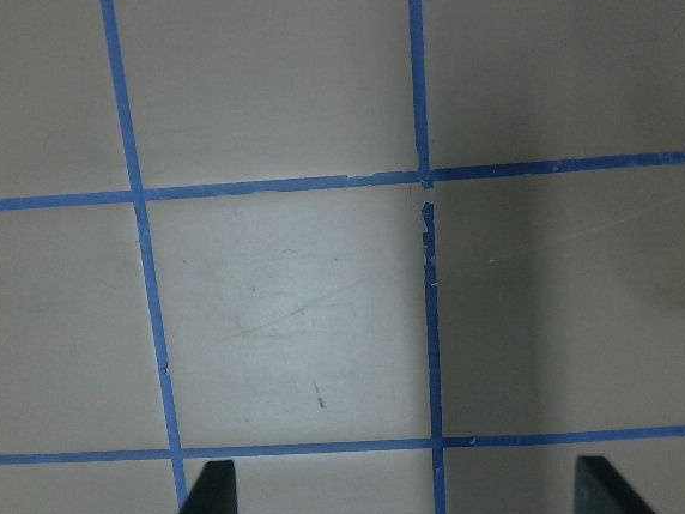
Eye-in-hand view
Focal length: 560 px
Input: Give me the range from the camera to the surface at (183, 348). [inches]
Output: 19.4
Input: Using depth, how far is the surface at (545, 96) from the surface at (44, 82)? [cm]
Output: 39.8
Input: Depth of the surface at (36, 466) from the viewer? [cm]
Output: 52.4
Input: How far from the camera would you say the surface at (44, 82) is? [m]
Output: 0.456
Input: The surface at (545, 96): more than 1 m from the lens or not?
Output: no
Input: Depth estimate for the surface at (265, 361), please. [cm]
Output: 48.9
